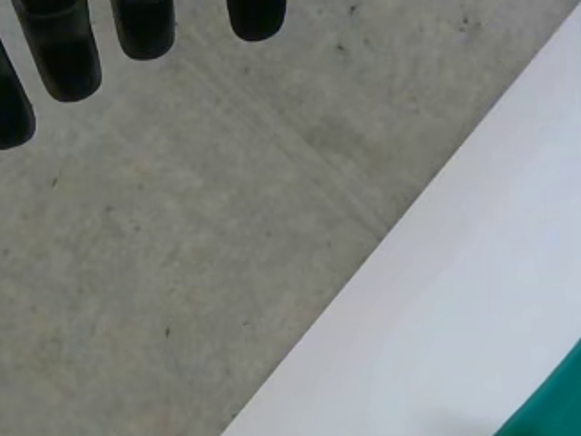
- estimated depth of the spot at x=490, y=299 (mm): 406
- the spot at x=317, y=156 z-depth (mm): 674
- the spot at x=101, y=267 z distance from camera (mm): 617
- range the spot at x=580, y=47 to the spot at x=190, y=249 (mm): 388
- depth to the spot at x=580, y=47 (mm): 638
